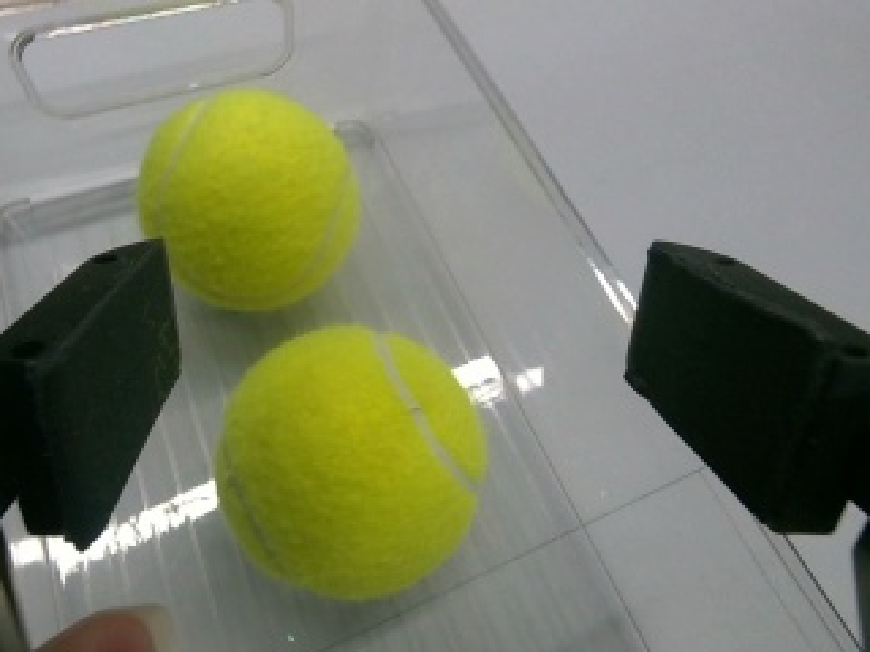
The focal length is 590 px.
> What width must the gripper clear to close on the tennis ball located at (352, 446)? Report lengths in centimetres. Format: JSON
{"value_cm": 6.0}
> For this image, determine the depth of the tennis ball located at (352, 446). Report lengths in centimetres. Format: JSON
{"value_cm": 12.3}
